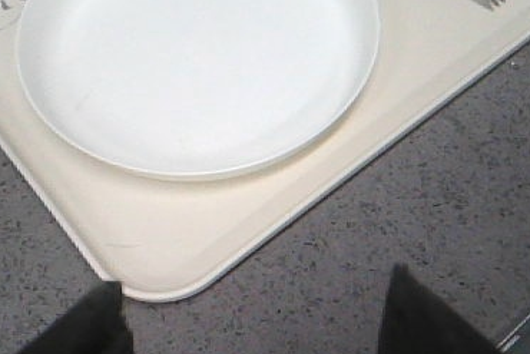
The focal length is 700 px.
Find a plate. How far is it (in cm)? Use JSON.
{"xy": [199, 37], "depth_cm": 37.4}
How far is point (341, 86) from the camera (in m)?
0.35
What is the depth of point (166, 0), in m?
0.39
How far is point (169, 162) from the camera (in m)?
0.33
